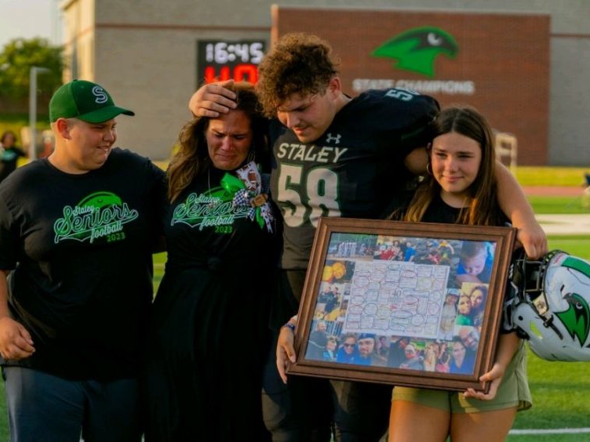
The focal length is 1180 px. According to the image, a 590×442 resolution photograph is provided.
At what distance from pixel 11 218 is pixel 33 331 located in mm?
396

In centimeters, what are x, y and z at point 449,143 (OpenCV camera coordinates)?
(49, -25, 372)

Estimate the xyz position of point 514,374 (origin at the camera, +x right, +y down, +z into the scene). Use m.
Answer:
(0.70, 0.49, 3.74)

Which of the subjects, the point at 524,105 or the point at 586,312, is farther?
the point at 524,105

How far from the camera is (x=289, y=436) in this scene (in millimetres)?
4012

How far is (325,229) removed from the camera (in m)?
3.82

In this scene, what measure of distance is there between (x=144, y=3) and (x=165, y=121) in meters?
4.72

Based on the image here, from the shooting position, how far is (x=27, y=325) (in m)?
3.99

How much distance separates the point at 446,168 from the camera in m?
3.72

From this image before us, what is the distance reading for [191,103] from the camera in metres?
4.19

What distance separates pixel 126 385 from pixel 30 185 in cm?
76

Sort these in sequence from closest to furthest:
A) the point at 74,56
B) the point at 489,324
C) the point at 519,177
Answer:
1. the point at 489,324
2. the point at 519,177
3. the point at 74,56

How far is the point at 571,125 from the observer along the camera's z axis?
47787 millimetres

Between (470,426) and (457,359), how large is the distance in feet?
1.01

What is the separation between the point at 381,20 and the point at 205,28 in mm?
7435

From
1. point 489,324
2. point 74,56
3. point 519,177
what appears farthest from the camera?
point 74,56

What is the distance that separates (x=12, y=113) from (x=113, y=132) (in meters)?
65.7

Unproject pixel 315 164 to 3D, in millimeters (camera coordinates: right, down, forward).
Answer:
(68, -193, 4004)

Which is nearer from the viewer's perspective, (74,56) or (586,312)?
(586,312)

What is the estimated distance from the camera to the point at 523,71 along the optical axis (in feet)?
144

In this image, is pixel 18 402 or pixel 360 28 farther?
pixel 360 28

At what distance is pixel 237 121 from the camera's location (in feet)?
13.5

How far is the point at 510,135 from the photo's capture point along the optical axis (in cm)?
4408
